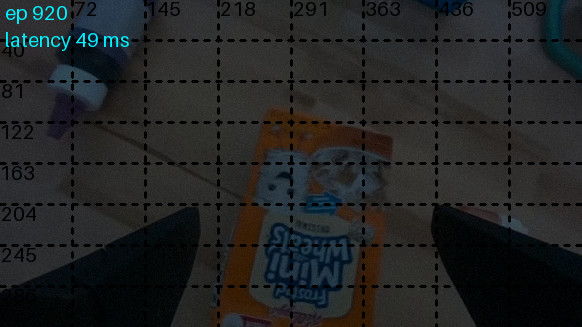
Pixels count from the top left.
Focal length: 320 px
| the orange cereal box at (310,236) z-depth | 6.3 in |
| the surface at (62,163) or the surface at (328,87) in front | The surface at (62,163) |
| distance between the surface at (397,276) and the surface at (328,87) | 5.3 in |
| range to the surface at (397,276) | 7.8 in |
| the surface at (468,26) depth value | 10.7 in |
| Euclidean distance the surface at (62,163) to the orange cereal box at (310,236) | 6.1 in |
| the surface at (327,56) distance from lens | 9.6 in |
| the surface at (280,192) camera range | 6.4 in |
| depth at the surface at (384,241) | 8.0 in |
